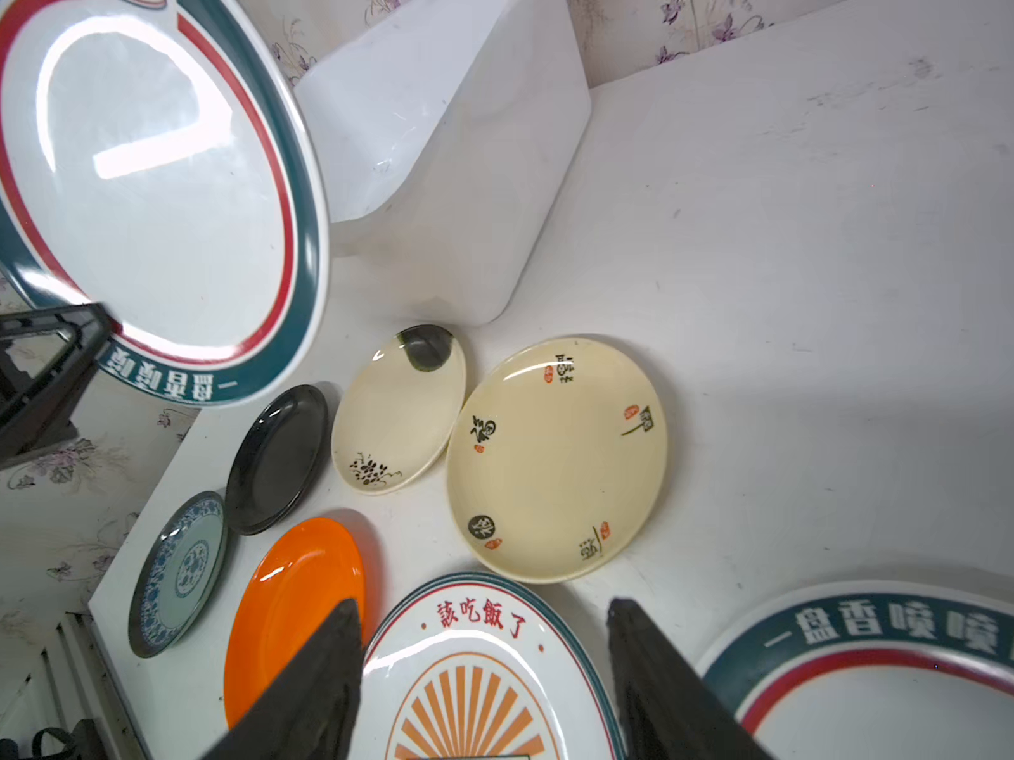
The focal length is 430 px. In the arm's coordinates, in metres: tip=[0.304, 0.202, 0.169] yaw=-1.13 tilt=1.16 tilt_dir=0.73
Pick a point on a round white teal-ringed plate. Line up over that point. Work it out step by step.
Round white teal-ringed plate: pixel (115, 122)
Spot straight below the gripper: (654, 656)
Gap right in the image ≈ -0.116 m
Gap up in the image ≈ 0.169 m
Image right, in the arm's axes = (cos(yaw), sin(yaw)) = (cos(-1.13), sin(-1.13)) = (0.427, -0.904)
Image up, in the arm's axes = (-sin(yaw), cos(yaw)) = (0.904, 0.427)
Move = gap right × image right + gap up × image up = -0.116 × (0.427, -0.904) + 0.169 × (0.904, 0.427) = (0.103, 0.177) m
Target = tip + move = (0.304, 0.202) + (0.103, 0.177) = (0.407, 0.379) m
Length of the move = √(0.103² + 0.177²) = 0.205 m
Lined up before moving (within 0.02 m)? 0.205 ≥ 0.02, so no
